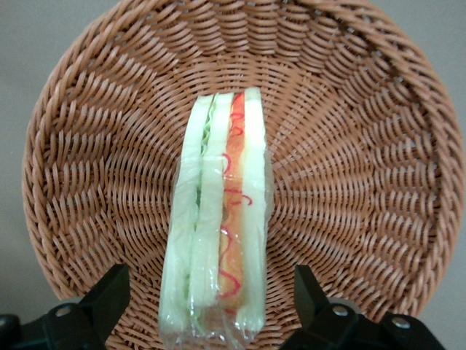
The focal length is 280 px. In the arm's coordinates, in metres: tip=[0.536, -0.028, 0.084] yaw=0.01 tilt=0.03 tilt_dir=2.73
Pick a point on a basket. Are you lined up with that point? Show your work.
Basket: pixel (378, 183)
Going straight down, the gripper lands at: (214, 269)
Gap right in the picture: about 0.123 m
Gap up in the picture: about 0.038 m
Picture right, in the arm's axes = (cos(yaw), sin(yaw)) = (cos(0.01), sin(0.01)) = (1.000, 0.010)
Picture up, in the arm's axes = (-sin(yaw), cos(yaw)) = (-0.010, 1.000)
Move = gap right * picture right + gap up * picture up = 0.123 * (1.000, 0.010) + 0.038 * (-0.010, 1.000) = (0.123, 0.039) m
Target = tip + move = (0.536, -0.028) + (0.123, 0.039) = (0.659, 0.011) m
Distance to move = sqrt(0.123^2 + 0.039^2) = 0.129 m
Lined up (within 0.02 m)? 0.129 >= 0.02, so no
